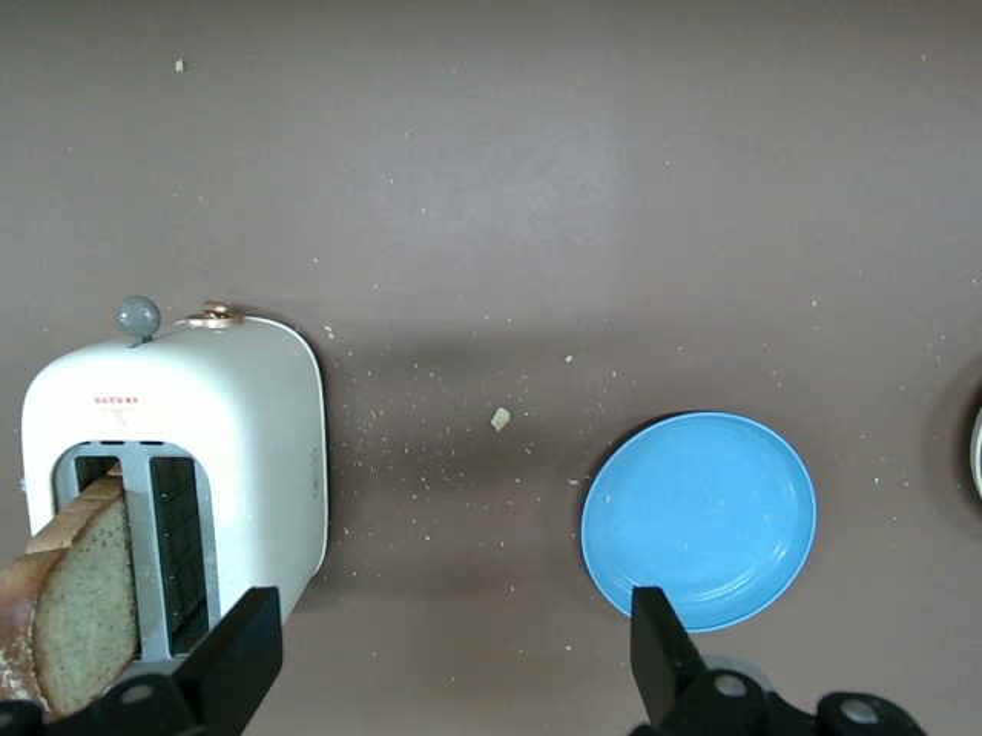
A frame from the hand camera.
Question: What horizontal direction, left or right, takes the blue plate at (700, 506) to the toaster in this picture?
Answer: left

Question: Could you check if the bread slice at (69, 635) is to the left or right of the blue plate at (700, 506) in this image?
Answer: left

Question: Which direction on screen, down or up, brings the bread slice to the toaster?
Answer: up

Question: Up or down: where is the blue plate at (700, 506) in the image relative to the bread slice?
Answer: up

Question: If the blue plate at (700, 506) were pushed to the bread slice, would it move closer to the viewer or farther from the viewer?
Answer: closer

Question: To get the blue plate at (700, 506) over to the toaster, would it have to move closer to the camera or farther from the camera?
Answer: closer

